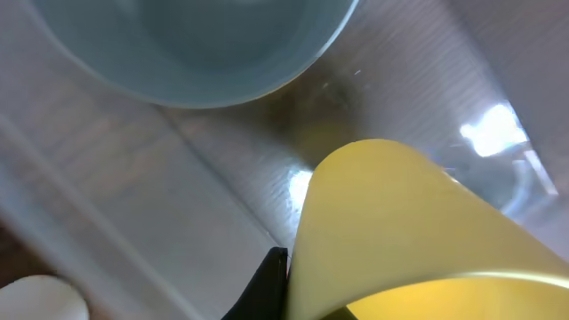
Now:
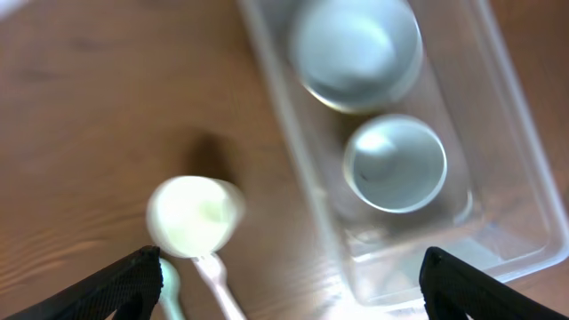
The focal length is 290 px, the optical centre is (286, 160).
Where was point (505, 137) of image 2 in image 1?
[552, 78]
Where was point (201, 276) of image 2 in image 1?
out of view
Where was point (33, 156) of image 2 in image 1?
out of view
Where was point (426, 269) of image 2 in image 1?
on the gripper
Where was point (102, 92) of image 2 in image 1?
out of view
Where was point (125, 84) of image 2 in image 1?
out of view
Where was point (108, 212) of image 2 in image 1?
out of view
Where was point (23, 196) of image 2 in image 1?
out of view
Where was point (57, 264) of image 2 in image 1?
out of view
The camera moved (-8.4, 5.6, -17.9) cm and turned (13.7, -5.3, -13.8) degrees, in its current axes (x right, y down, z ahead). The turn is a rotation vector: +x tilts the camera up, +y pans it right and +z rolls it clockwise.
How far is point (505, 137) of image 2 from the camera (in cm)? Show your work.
In image 1: (552, 78)
Lens distortion: small
Corrected for the turn = (552, 78) rotated by (-13.7, 5.3, 13.8) degrees = (607, 218)
Disparity in x = 607 − 505 = 102 px
Pixels from centre = 607 − 286 = 321 px
Depth = (focal length × move right − pixels from centre × move ahead) ÷ disparity = (290 × (-8.4) − 321 × (-17.9)) ÷ 102 = (-2436 − (-5745.9)) ÷ 102 = 3309.9 ÷ 102 = 32.5 cm
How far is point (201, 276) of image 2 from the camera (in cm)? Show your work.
In image 1: out of view, so can't triangulate
Depth by eye ≈ 36.6 cm
